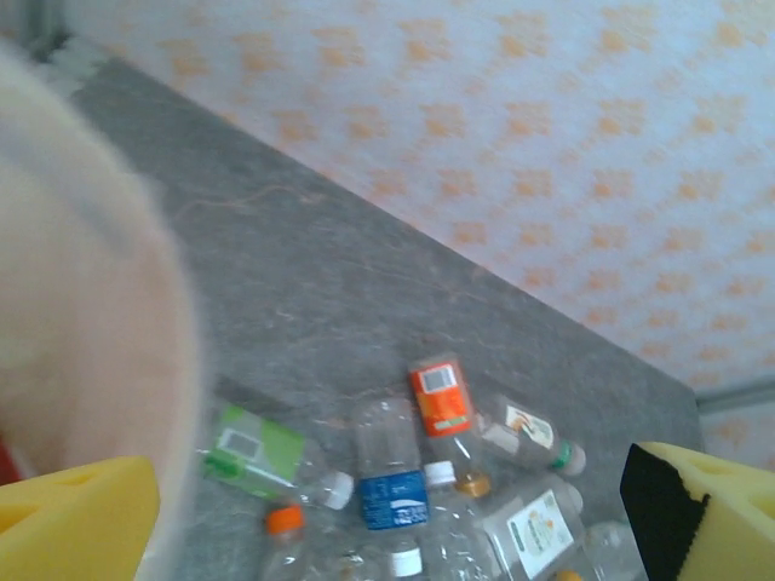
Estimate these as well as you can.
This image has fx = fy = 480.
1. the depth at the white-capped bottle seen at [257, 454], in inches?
15.4in
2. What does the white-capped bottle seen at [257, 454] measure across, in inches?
2.2in
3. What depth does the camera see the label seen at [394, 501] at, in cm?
43.8cm
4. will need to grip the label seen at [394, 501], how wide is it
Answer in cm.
6.2cm
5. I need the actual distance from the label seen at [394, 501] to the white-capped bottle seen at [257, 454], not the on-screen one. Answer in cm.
13.7cm
